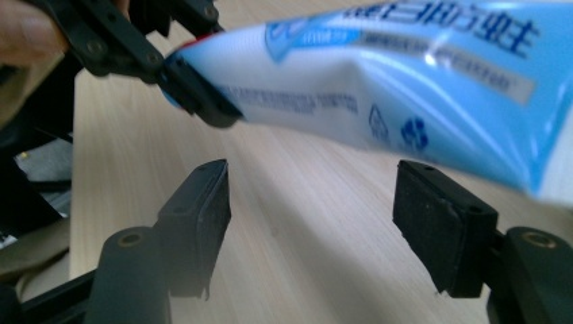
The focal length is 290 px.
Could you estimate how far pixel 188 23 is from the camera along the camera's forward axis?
16.2 centimetres

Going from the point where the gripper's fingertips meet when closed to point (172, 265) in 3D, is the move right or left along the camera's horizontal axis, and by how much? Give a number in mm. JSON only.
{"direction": "left", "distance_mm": 36}

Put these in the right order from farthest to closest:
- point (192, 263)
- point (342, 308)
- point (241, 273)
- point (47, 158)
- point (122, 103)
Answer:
point (47, 158)
point (122, 103)
point (241, 273)
point (342, 308)
point (192, 263)

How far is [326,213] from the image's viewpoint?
7.65 inches

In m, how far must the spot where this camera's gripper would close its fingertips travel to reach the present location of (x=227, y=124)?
0.061

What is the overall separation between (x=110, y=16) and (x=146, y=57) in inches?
0.91

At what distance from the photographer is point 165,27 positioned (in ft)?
0.607

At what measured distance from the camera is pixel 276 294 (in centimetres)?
17.2

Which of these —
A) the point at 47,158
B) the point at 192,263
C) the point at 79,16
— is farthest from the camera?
the point at 47,158

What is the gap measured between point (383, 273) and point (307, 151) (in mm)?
105

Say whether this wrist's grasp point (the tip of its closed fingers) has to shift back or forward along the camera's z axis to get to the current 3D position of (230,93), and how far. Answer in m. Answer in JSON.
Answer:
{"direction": "forward", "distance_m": 0.023}

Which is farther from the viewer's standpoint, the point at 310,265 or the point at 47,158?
the point at 47,158

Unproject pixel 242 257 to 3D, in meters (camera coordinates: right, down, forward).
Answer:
(-0.028, 0.063, 0.192)

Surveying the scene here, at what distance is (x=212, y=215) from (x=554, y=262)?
0.076 metres

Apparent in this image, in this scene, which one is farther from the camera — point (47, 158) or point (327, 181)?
point (47, 158)

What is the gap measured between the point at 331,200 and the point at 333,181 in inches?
0.60

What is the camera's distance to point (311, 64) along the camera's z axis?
99 millimetres

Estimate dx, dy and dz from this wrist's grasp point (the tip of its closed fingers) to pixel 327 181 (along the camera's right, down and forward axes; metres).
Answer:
(0.021, 0.008, 0.097)

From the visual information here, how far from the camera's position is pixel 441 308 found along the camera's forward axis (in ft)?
0.483

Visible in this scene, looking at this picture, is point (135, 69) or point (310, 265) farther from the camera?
point (310, 265)

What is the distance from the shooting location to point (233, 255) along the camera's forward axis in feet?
0.641

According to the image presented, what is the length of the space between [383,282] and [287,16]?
0.334 meters

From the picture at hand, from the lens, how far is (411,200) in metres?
0.093

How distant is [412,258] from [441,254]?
0.096 metres

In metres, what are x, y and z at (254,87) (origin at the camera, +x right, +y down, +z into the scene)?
(-0.013, -0.031, 0.121)

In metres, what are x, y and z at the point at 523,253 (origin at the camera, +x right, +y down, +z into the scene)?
(0.048, 0.019, 0.059)

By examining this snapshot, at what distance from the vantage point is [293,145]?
0.788 feet
